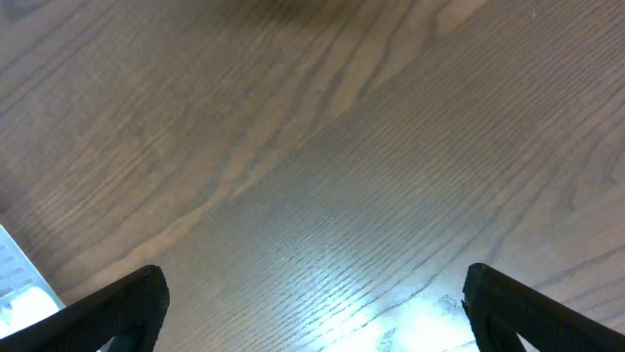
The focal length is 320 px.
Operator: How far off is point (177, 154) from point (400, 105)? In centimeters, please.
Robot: about 20.0 cm
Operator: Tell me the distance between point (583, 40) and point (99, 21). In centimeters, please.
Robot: about 40.1 cm
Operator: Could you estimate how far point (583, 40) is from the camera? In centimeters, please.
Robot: about 24.3 cm
